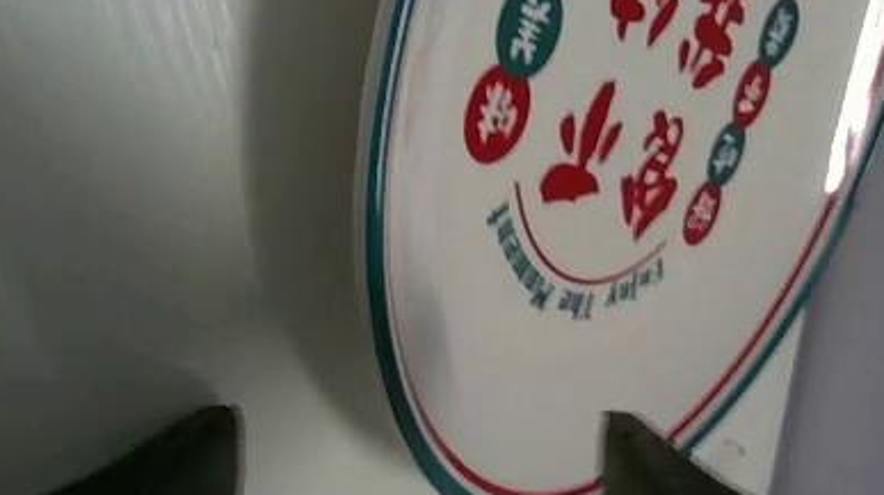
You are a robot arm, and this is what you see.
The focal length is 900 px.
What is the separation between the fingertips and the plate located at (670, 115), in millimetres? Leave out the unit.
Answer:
106
